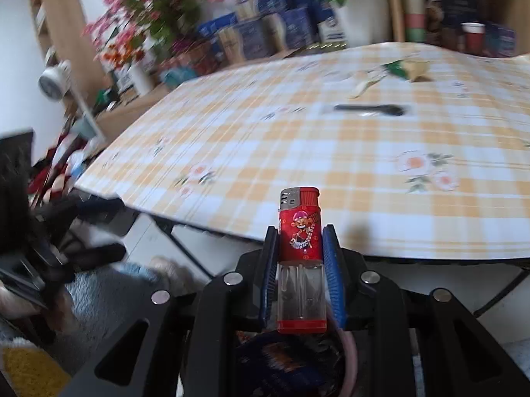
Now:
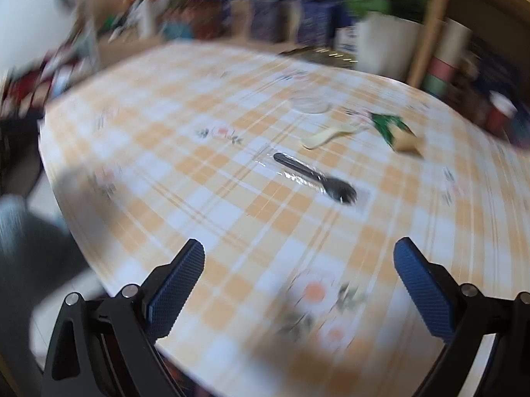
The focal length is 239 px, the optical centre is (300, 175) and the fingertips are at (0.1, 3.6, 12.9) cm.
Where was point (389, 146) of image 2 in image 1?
[406, 81]
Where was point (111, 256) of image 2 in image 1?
[241, 212]
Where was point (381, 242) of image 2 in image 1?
[437, 126]
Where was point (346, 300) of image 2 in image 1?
[437, 160]
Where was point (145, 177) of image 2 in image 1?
[240, 154]
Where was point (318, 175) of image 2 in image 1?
[373, 107]
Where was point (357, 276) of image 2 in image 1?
[435, 147]
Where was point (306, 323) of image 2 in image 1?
[422, 180]
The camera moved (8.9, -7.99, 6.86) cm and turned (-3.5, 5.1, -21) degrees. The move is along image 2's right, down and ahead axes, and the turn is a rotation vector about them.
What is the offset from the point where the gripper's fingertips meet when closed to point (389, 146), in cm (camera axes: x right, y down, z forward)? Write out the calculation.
Match in image 1: (406, 81)
Lens distortion: too large to triangulate
Estimated depth ≈ 32.3 cm
Right of the camera ≈ 12.7 cm
Down from the camera ≈ -4.1 cm
Offset = (right, down, depth) − fingertips = (12.7, -4.1, 32.3) − (0.1, 3.6, 12.9) = (12.6, -7.7, 19.4) cm
Between the fingers? no
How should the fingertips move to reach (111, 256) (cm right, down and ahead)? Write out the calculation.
Match in image 1: (241, 212)
Lens distortion: too large to triangulate
Estimated depth ≈ 16.0 cm
Right of the camera ≈ -17.6 cm
Down from the camera ≈ 7.5 cm
Offset = (right, down, depth) − fingertips = (-17.6, 7.5, 16.0) − (0.1, 3.6, 12.9) = (-17.7, 3.9, 3.1) cm
Between the fingers? no
